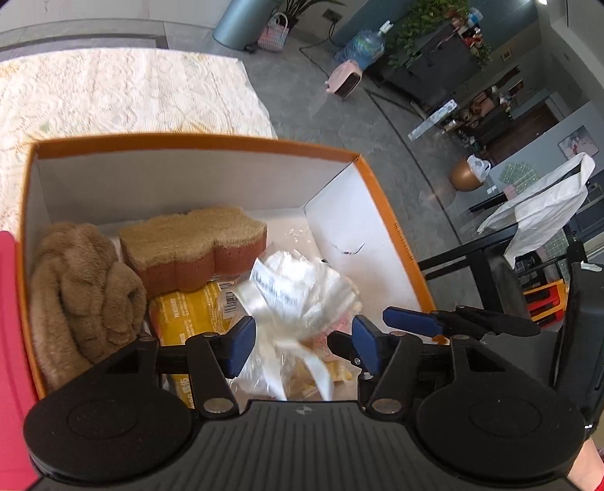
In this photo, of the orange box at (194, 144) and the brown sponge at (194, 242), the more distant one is the brown sponge.
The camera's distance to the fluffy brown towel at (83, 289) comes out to 10.1 centimeters.
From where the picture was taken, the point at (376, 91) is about 214.4 centimeters away.
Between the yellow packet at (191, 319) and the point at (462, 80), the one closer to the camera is the yellow packet at (191, 319).
